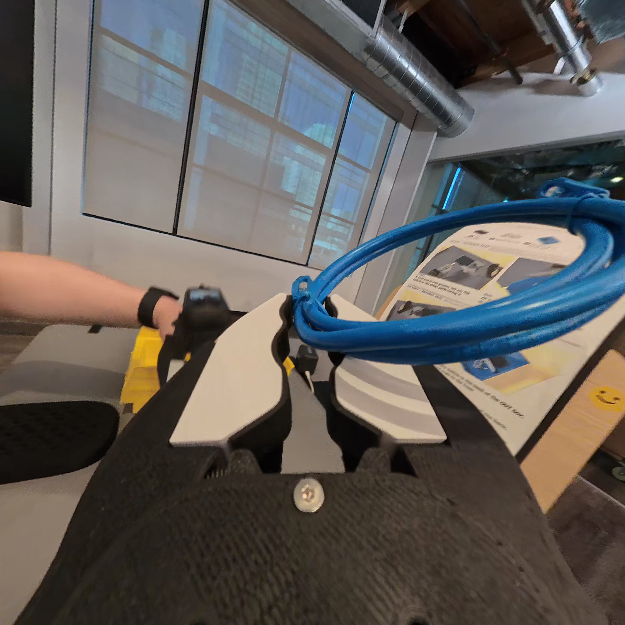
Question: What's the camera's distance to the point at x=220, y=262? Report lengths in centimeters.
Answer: 291.4 centimeters

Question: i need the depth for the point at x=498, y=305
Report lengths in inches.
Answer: 2.4 inches

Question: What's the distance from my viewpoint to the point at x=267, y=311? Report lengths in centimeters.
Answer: 11.3 centimeters

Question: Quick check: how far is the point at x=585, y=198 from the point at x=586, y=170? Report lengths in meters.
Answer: 4.669 meters

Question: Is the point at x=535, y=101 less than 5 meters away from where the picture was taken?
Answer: Yes

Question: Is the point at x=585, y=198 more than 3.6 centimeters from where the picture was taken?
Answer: Yes

